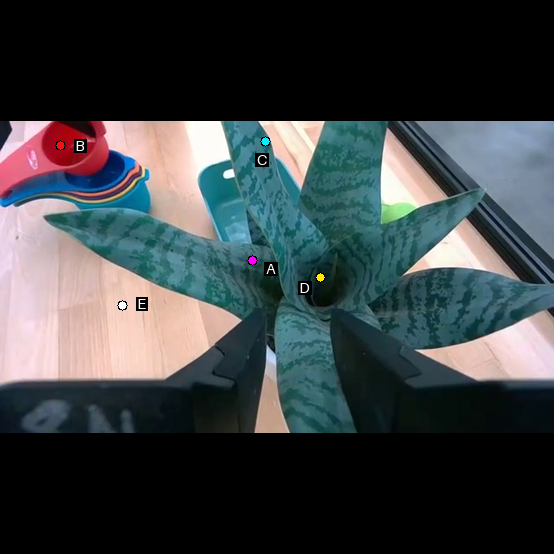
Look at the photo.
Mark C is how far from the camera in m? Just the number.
0.107
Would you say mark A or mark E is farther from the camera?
mark E
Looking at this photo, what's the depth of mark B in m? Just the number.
0.283
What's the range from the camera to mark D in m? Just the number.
0.165
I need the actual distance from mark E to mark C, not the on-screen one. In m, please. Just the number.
0.255
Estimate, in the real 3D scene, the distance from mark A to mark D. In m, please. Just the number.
0.042
